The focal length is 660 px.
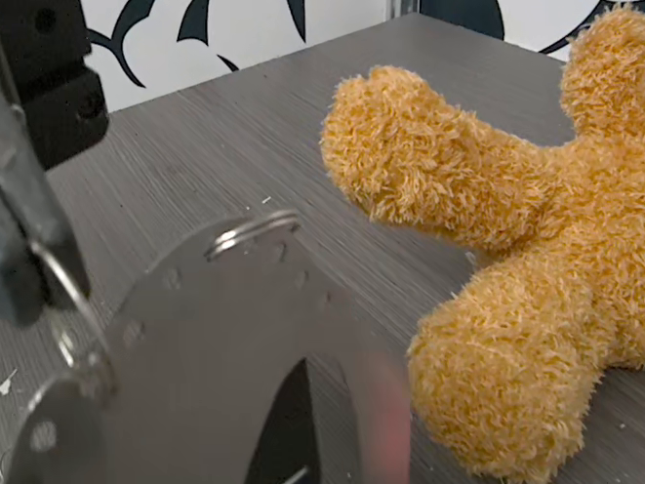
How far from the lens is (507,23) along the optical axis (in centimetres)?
82.4

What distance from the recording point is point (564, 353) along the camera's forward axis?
298 millimetres

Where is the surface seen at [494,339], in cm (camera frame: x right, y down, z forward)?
(6.5, 3.5, 30.2)

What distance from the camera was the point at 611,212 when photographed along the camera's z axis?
37.7 centimetres

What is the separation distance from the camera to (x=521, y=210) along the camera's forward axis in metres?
0.371

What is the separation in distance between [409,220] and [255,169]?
0.254m

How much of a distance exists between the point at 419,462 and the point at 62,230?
301 millimetres

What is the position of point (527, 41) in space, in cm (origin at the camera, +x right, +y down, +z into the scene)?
(22.2, -22.0, 81.3)

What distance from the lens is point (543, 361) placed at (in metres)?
0.294

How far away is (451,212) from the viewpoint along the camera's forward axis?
35.5 centimetres

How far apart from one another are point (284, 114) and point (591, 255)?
0.358 m

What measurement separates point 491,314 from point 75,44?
0.215 meters

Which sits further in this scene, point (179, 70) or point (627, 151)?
point (179, 70)

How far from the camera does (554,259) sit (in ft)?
1.211

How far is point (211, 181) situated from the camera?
563 millimetres

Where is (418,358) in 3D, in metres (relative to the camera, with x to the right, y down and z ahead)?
(0.037, 0.046, 0.317)

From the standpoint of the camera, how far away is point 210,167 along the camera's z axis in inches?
22.78

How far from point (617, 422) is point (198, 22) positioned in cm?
58.7

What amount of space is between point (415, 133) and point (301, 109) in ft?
1.162
